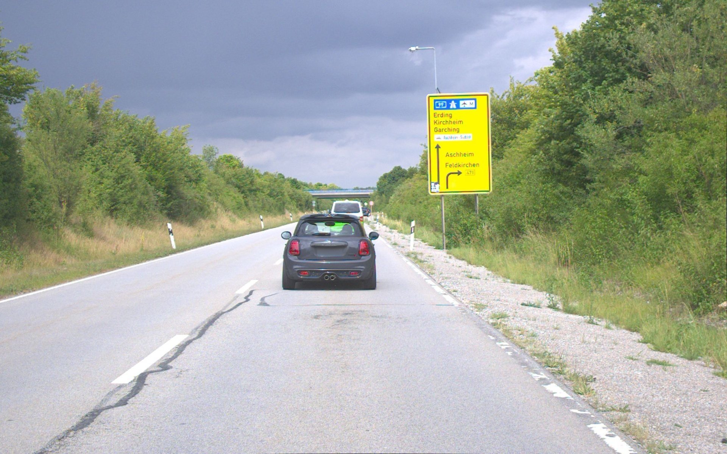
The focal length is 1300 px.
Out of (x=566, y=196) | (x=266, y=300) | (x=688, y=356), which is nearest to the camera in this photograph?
(x=688, y=356)

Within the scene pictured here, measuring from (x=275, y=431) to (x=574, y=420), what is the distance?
2.17 m

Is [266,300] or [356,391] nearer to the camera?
[356,391]

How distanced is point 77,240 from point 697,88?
23708 millimetres

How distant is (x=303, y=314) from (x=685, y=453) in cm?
1061

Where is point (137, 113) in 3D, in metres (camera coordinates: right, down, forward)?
(-13.07, -6.34, 75.83)

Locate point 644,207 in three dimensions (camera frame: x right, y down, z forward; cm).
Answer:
(604, -31, 2769)

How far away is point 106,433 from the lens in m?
8.69

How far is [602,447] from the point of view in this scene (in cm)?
832

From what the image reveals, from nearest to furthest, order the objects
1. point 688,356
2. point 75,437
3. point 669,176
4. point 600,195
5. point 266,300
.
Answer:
point 75,437, point 688,356, point 266,300, point 669,176, point 600,195

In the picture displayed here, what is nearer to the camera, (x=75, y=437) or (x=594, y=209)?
(x=75, y=437)

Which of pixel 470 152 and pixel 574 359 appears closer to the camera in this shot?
pixel 574 359

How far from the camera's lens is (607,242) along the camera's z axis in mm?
28935

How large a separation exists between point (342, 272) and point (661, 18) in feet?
46.3

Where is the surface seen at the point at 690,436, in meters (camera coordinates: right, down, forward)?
(2.26, 1.46, 8.89)

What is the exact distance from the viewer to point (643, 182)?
28.7 meters

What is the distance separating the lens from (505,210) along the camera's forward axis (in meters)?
44.5

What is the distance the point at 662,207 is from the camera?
2719 centimetres

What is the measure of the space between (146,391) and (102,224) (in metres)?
39.6

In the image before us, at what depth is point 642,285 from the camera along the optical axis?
980 inches

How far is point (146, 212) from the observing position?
61467mm

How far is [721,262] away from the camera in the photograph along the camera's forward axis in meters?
19.1

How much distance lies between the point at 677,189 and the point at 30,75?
61.0 ft
